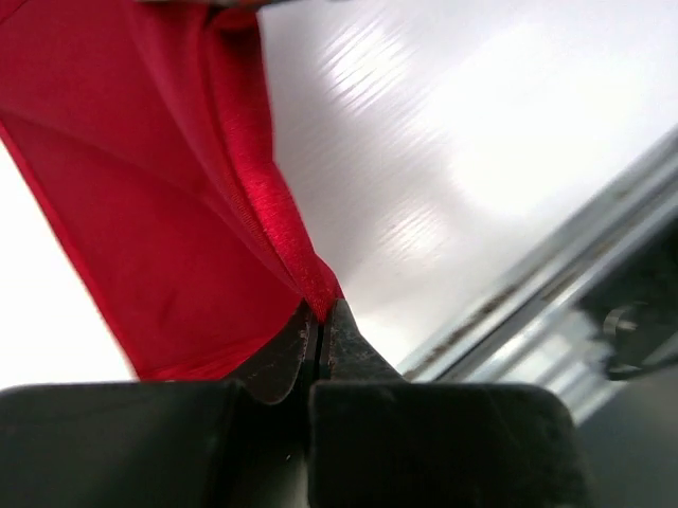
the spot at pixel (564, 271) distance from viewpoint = 12in
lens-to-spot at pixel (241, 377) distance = 3in
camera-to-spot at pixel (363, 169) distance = 11in
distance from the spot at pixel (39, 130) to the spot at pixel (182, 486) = 11in
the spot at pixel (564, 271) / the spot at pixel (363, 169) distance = 6in
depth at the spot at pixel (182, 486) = 1in
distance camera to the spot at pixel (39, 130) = 10in
